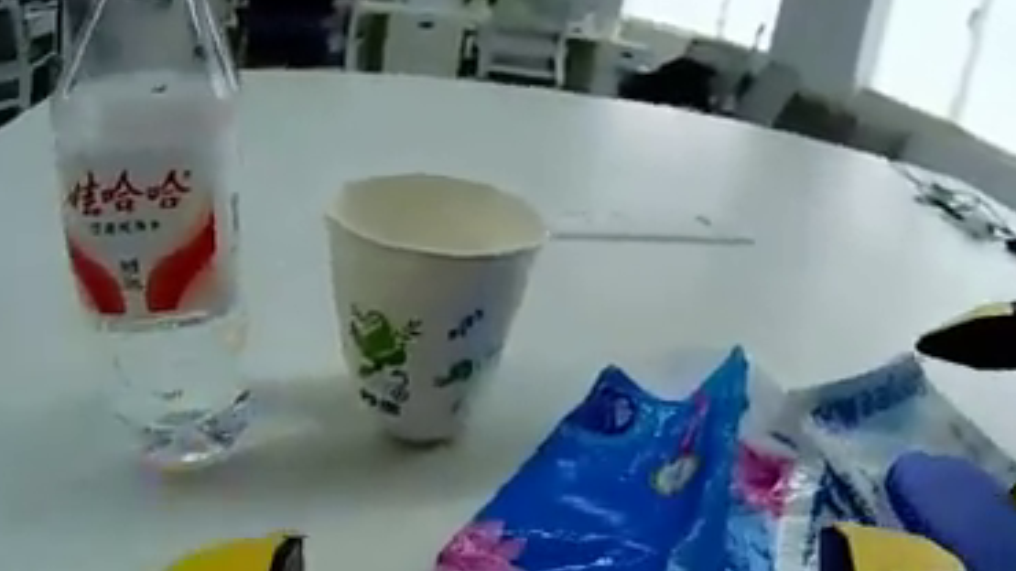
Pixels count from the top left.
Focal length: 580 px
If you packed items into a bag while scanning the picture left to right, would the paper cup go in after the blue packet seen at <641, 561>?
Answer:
No
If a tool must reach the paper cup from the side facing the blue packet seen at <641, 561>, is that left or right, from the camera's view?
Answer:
Right
